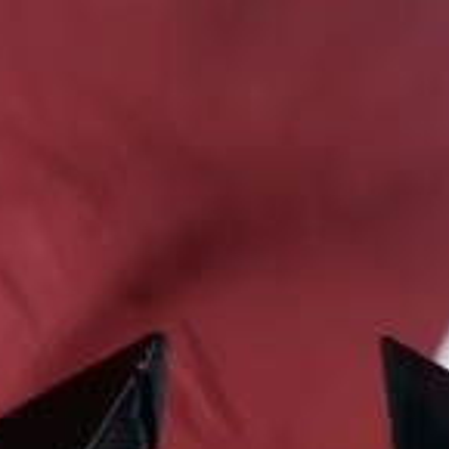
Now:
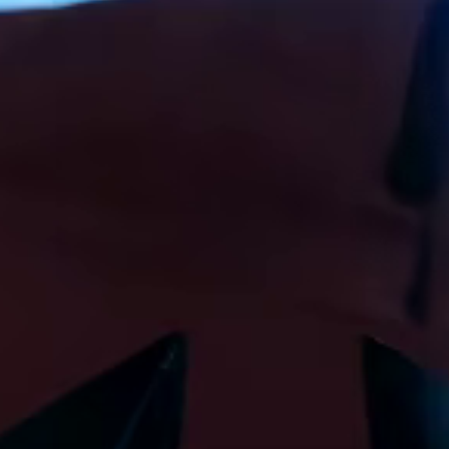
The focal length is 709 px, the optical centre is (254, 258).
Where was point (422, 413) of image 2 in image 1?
on the gripper
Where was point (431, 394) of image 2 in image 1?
on the gripper
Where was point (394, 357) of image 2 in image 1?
on the gripper
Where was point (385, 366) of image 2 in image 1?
on the gripper
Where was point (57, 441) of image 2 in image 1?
on the gripper
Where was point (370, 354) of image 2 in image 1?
on the gripper
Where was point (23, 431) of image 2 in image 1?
on the gripper
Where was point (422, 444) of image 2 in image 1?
on the gripper
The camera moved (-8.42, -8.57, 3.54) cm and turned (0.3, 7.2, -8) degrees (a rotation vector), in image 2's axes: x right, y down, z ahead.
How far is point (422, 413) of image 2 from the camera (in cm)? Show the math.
In image 1: it moves with the camera, so can't triangulate
Estimated depth ≈ 12.2 cm
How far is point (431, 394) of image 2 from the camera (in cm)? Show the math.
In image 1: it moves with the camera, so can't triangulate
Estimated depth ≈ 12.9 cm
